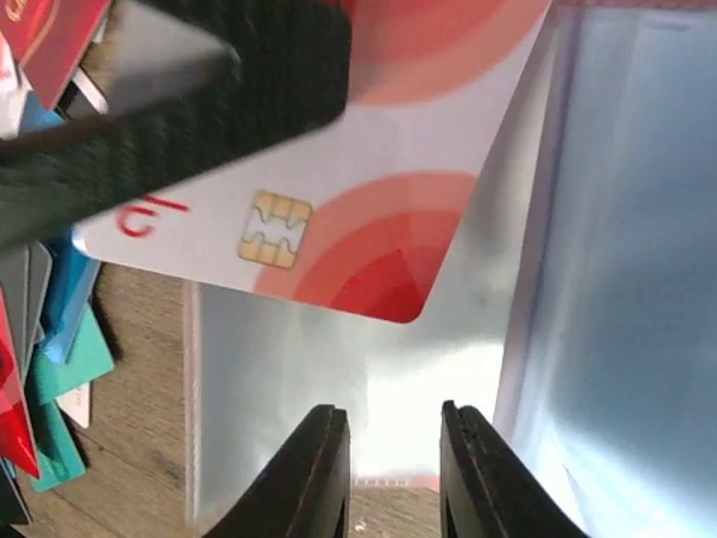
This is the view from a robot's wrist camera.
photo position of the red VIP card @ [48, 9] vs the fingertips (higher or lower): higher
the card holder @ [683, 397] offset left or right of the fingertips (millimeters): 47 to the right
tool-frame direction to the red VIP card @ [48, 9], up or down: up
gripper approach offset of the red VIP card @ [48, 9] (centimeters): 11.2
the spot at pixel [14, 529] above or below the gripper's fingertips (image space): below
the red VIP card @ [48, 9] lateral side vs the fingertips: left
